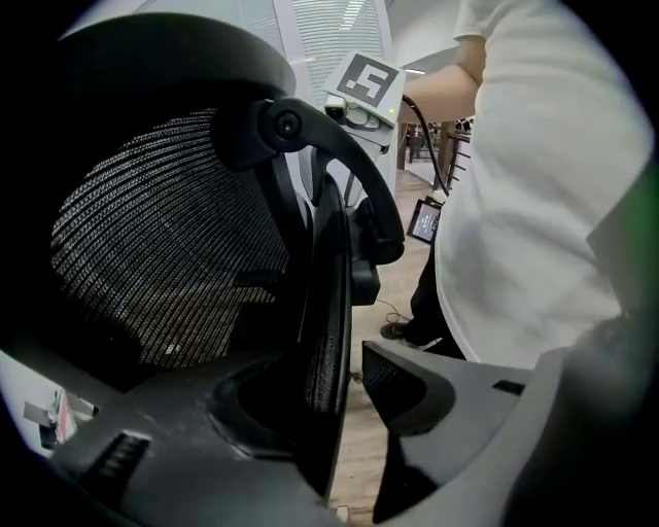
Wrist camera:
In this photo, of pixel (x=374, y=128) and pixel (x=323, y=174), the more distant one is pixel (x=323, y=174).
The camera depth at pixel (x=385, y=132) is 16.0 cm.
The distance between the lens and pixel (x=387, y=141) is 16.8 cm.
Relative to the camera, pixel (x=327, y=156) sits at a depth of 18.9 cm.
